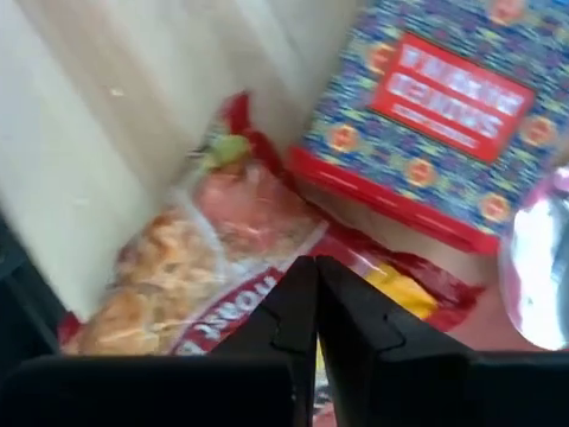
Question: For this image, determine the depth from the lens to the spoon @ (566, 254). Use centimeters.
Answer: 12.8 cm

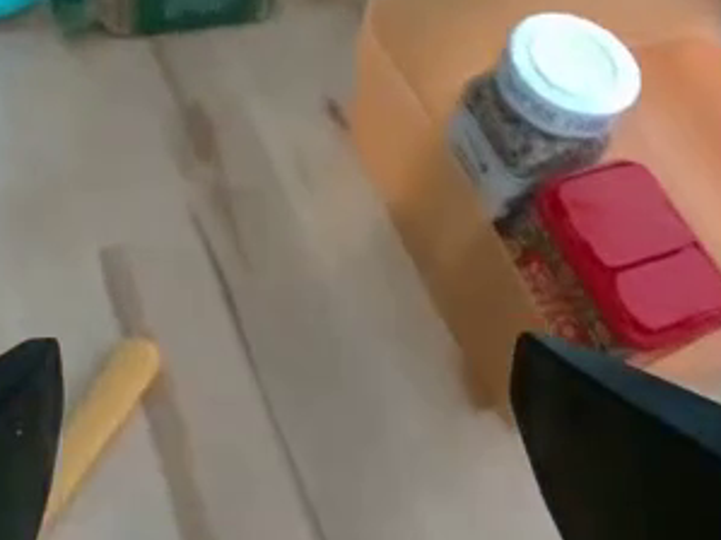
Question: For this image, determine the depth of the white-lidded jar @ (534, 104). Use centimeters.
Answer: 26.3 cm

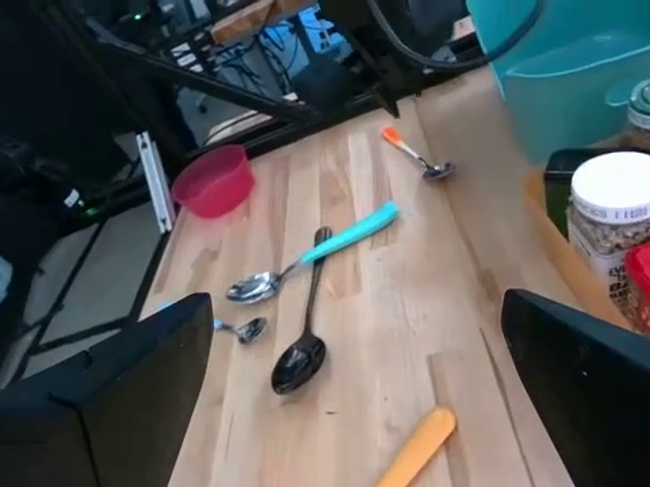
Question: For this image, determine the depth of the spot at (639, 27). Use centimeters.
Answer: 47.0 cm

